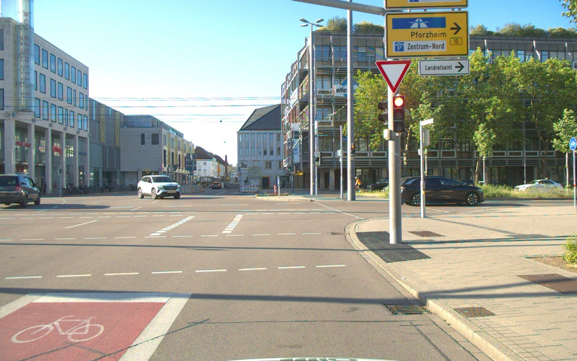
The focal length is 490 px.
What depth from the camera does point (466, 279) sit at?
283 inches

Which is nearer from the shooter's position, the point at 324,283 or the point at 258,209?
the point at 324,283

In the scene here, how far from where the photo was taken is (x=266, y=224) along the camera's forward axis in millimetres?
15839

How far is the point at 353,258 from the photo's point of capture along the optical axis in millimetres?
9309

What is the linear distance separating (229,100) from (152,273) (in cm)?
2727

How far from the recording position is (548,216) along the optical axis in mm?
17460

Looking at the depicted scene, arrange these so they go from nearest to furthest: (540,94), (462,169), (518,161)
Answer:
(540,94), (518,161), (462,169)

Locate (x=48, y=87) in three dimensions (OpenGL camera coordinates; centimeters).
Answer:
(-3542, 1233, -7011)

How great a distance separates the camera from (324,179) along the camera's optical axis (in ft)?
245

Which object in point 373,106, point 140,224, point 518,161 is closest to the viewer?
point 140,224

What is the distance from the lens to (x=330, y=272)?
25.9ft

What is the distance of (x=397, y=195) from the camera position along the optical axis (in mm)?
25570

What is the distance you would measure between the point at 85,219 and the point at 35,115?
5618 centimetres

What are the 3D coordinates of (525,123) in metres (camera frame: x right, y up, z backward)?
(33.69, 7.43, -70.47)

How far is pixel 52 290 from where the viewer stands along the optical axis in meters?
6.56

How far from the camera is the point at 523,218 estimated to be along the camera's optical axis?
54.7 feet

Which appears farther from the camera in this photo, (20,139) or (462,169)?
(462,169)

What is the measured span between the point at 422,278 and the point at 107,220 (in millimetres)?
13200

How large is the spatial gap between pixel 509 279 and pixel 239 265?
14.3ft

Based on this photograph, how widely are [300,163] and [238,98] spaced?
36.1m

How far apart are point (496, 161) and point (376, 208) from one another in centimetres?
5195

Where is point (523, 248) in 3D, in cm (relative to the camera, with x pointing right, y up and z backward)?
(460, -134, -970)

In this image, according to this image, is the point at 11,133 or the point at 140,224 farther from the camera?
the point at 11,133
